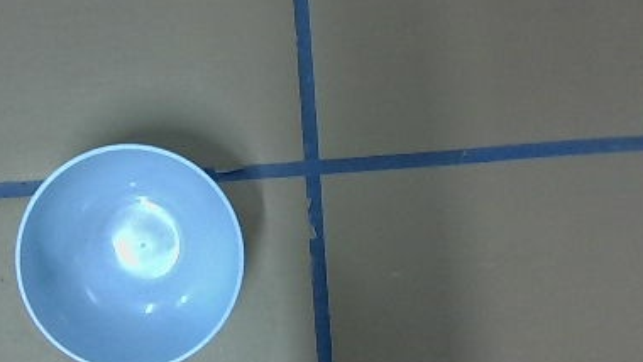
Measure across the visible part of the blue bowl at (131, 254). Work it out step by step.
Real size ≈ 13.6 cm
Edges: (16, 258), (242, 258)
Size in the image = 242 - 16 = 226 px
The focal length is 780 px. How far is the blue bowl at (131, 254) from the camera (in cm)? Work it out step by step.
Distance from the camera = focal length · real size / size in the image = 780 · 13.6 / 226 = 46.9 cm
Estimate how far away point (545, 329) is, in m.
0.525
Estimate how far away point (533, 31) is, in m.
0.520
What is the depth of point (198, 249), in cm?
51.2
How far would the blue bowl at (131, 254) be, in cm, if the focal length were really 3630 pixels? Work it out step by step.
Distance from the camera = focal length · real size / size in the image = 3630 · 13.6 / 226 = 218.4 cm
